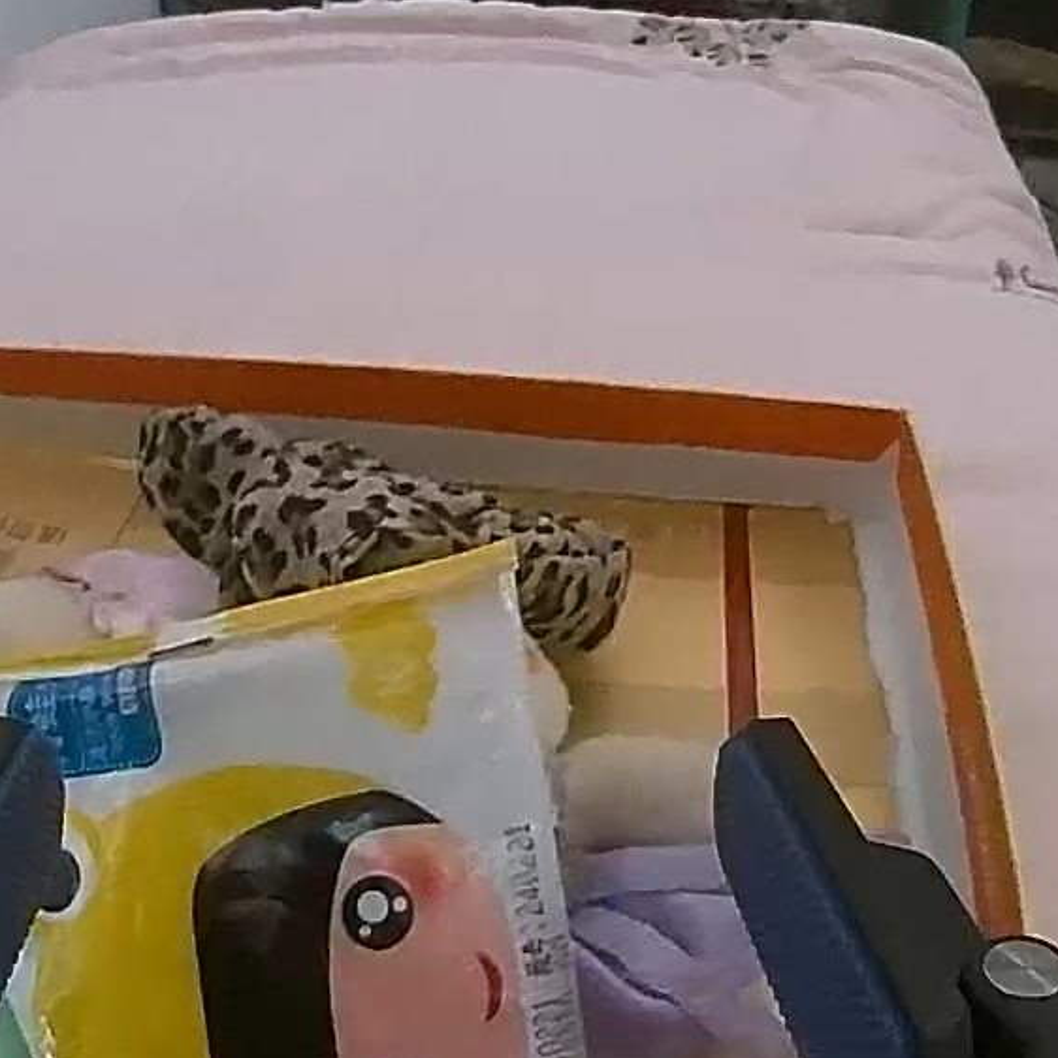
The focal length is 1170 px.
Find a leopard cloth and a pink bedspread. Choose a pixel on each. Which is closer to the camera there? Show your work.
Leopard cloth: pixel (383, 518), depth ≈ 18.2 cm
Pink bedspread: pixel (514, 160), depth ≈ 47.3 cm
Comparison: 18.2 < 47.3
Closer: leopard cloth
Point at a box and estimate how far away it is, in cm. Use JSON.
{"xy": [345, 386], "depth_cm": 28.0}
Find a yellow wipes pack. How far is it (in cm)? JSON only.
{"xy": [345, 951], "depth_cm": 12.5}
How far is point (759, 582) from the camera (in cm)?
25.4
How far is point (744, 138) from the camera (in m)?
0.489
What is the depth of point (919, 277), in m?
0.387
